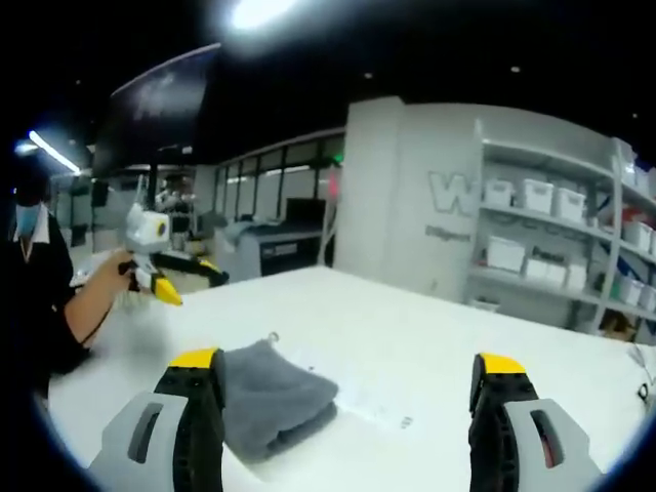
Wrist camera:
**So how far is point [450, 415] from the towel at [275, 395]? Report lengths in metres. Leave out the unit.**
0.280

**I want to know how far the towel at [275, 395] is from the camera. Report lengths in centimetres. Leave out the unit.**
24.5

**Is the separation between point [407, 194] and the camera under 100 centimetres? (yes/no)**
No.

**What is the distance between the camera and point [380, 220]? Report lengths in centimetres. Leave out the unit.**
260.8

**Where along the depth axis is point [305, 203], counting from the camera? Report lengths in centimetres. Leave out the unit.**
349.3

